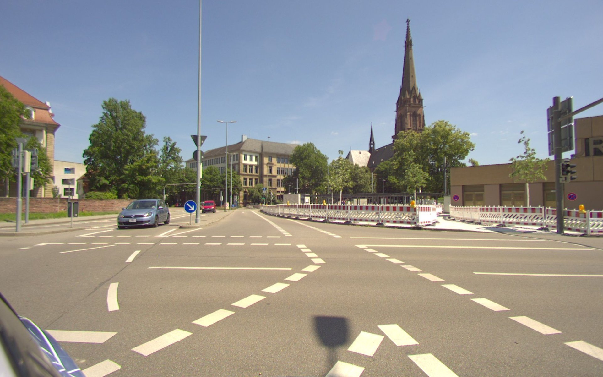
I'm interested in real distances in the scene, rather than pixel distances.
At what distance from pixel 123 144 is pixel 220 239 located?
6428 centimetres

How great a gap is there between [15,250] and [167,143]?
6285 cm

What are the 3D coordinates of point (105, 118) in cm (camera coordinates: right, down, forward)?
(-4103, -1437, 6729)

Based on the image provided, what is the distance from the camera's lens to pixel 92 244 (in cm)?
952

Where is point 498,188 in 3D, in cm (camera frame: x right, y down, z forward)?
(1757, 4, 2724)

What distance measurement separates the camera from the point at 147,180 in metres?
59.8

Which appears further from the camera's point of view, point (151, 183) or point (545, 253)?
point (151, 183)

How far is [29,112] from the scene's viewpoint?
44.8 meters

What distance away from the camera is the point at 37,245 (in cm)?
939

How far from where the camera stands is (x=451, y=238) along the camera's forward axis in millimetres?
10921

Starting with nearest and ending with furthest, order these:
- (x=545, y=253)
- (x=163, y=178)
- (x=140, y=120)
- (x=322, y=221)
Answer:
(x=545, y=253) < (x=322, y=221) < (x=163, y=178) < (x=140, y=120)

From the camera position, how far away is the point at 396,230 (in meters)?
14.7

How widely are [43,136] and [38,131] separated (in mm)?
1079

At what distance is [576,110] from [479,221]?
8204 millimetres

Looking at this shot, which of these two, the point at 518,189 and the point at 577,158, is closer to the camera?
the point at 577,158

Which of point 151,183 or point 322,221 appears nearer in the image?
point 322,221

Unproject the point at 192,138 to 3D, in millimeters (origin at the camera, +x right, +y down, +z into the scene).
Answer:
(-5479, -2493, 16544)

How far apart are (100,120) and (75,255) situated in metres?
69.9

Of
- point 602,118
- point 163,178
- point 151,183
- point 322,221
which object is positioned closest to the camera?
point 322,221

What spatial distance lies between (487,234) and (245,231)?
33.9 ft

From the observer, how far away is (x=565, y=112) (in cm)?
1466

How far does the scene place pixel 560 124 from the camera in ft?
47.4

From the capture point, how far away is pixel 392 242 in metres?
9.99
